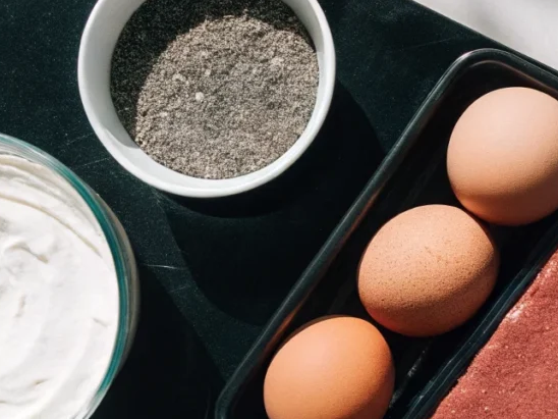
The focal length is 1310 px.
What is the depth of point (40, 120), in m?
0.54
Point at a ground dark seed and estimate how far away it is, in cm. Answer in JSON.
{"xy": [215, 77], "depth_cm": 52.7}
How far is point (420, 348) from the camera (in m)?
0.53
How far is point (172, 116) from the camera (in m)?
0.53
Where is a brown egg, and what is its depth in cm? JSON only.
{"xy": [514, 156], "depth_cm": 48.2}
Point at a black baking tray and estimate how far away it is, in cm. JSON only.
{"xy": [341, 291], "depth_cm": 53.0}
